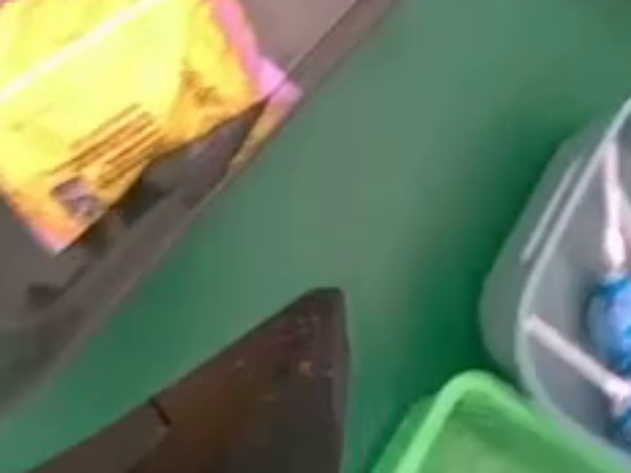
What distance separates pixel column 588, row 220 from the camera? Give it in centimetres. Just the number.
27.2

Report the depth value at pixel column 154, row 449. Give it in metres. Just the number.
0.069

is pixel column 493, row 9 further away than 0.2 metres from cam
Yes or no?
yes

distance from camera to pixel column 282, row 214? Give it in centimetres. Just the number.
26.6

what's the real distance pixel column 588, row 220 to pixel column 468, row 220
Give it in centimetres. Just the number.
3.8

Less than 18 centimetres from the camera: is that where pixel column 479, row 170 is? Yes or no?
no

